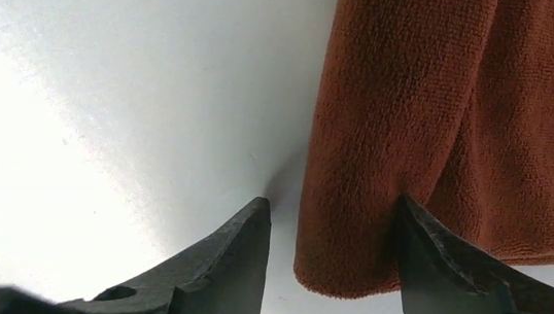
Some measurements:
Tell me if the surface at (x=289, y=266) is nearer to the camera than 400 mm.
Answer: yep
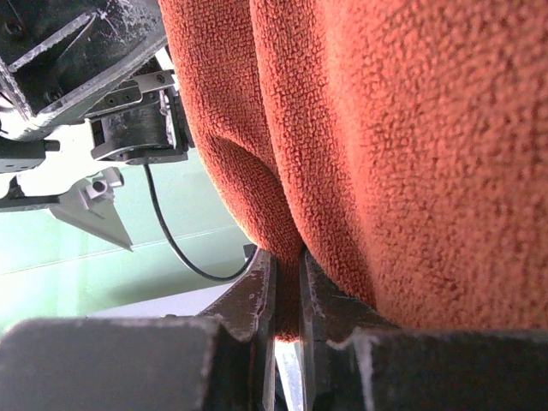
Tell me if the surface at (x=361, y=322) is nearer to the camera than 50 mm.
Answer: nope
